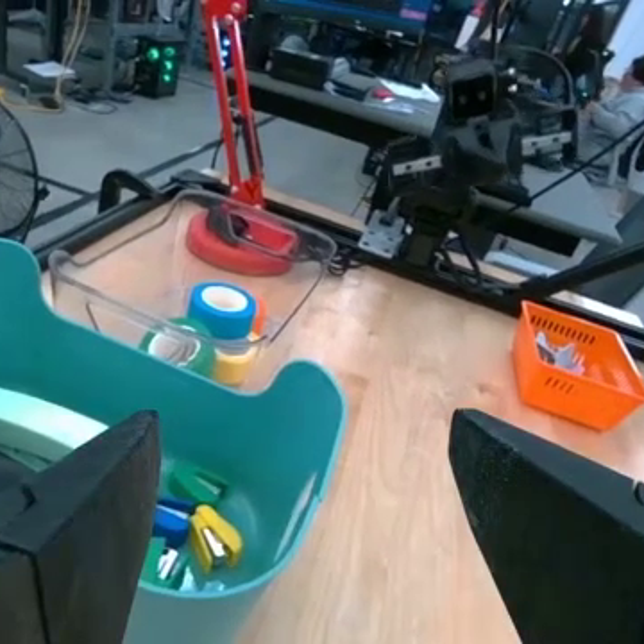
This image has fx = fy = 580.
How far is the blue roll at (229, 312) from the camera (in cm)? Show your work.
Physical span ≈ 5.8 cm
Endpoints: (190, 299), (253, 320)
Span in the image = √((253 − 190)² + (320 − 299)²) = 66 px
Distance = focal length × physical span / span in the image = 580 × 5.8 / 66 = 51.0 cm
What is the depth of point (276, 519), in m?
0.363
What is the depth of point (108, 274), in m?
0.618
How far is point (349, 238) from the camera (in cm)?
82.9
